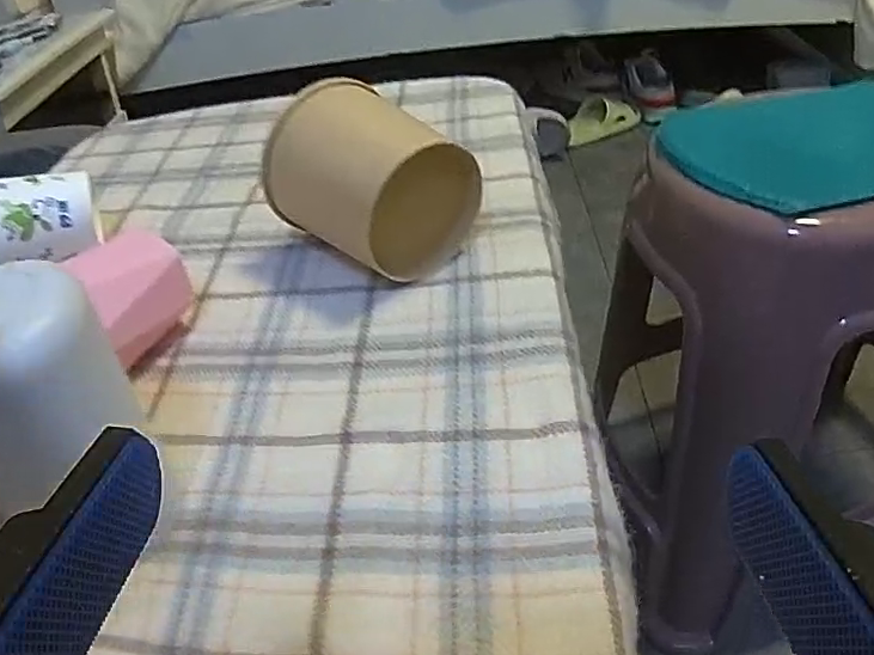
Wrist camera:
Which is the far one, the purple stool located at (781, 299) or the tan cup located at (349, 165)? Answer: The purple stool is the farther one.
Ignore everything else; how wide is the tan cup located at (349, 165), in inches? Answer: Something like 2.9 inches.
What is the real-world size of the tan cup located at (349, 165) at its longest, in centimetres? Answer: That's around 11.5 centimetres.
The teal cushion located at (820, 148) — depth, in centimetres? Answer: Roughly 53.5 centimetres.
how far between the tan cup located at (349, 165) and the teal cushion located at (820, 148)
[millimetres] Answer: About 396 millimetres, straight-line.
